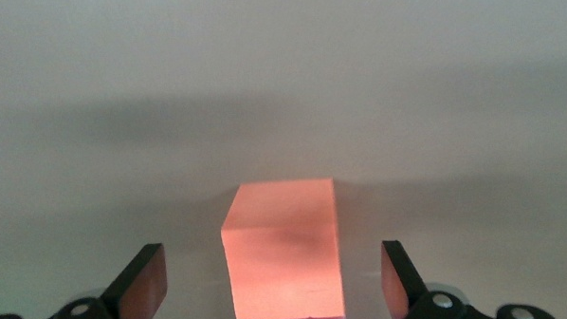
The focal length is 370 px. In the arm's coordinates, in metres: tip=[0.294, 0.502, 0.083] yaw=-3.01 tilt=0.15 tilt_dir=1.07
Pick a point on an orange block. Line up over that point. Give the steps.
Orange block: pixel (283, 249)
Spot straight below the gripper: (293, 172)
Error right in the image ≈ 0.001 m
Error up in the image ≈ -0.018 m
Image right, in the arm's axes = (cos(yaw), sin(yaw)) = (cos(-3.01), sin(-3.01)) = (-0.991, -0.131)
Image up, in the arm's axes = (-sin(yaw), cos(yaw)) = (0.131, -0.991)
Move = error right × image right + error up × image up = 0.001 × (-0.991, -0.131) + (-0.018) × (0.131, -0.991) = (-0.003, 0.018) m
Goal = tip + move = (0.294, 0.502) + (-0.003, 0.018) = (0.291, 0.520) m
Length of the move = √((-0.003)² + 0.018²) = 0.018 m
Lined up before the move (within 0.02 m)? 0.018 < 0.02, so yes
